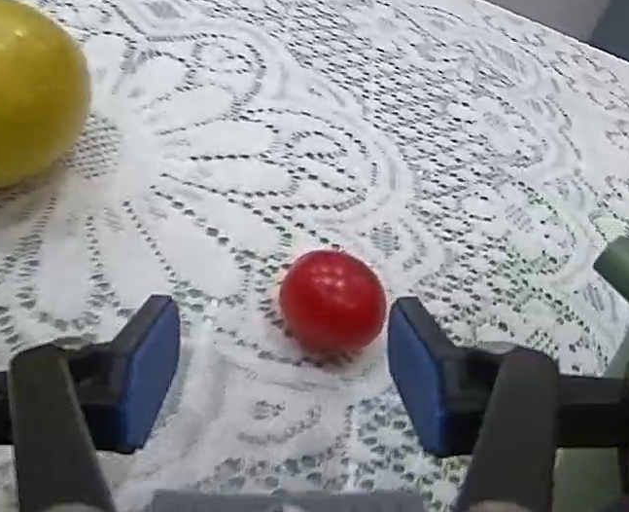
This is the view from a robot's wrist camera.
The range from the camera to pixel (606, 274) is 162 millimetres.
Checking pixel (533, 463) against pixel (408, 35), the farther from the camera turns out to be pixel (408, 35).
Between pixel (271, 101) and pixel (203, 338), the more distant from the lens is pixel (271, 101).
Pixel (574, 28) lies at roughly 1488 millimetres from the camera.
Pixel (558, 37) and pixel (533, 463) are 464 millimetres apart.
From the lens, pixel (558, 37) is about 477 millimetres away.
